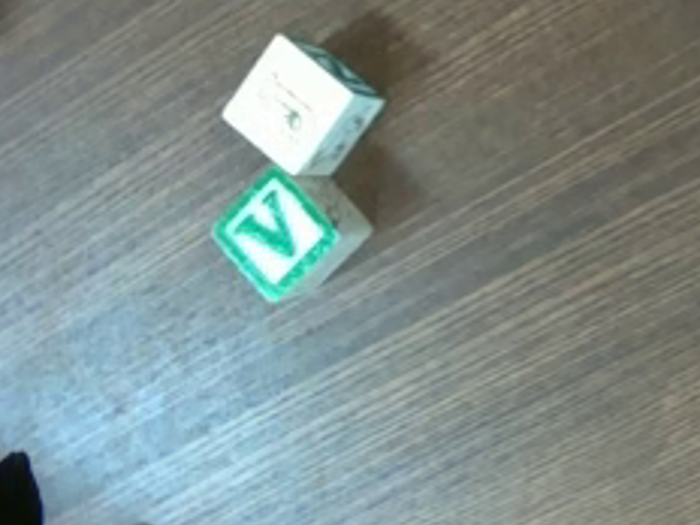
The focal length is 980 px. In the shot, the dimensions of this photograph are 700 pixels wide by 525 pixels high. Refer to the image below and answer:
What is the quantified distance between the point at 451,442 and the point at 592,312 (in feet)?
0.198

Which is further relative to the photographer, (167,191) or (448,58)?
(167,191)

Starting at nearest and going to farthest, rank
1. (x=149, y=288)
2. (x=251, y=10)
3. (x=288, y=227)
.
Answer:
1. (x=288, y=227)
2. (x=251, y=10)
3. (x=149, y=288)

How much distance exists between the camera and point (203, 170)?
1.079ft

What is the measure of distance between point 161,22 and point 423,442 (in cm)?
16.0

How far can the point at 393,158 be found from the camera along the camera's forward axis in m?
0.305

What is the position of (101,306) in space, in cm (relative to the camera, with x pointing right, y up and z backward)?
(-8.1, -1.3, -34.7)

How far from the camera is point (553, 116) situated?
11.26 inches

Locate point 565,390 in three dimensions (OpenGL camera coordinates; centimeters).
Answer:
(6.5, -3.8, -29.3)

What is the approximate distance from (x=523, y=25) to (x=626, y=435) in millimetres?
126

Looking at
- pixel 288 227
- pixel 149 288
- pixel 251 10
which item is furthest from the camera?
pixel 149 288

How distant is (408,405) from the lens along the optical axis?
31.2cm

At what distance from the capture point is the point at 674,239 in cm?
27.7

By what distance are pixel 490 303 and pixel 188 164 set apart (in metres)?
0.109

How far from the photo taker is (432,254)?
0.304m

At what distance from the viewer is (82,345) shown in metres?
0.351

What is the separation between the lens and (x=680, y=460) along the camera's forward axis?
0.283 meters

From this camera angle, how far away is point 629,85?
0.908 ft

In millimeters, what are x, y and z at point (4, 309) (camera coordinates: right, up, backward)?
(-115, -15, -361)

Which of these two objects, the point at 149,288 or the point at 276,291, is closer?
the point at 276,291

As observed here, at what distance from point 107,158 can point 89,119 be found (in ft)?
0.048
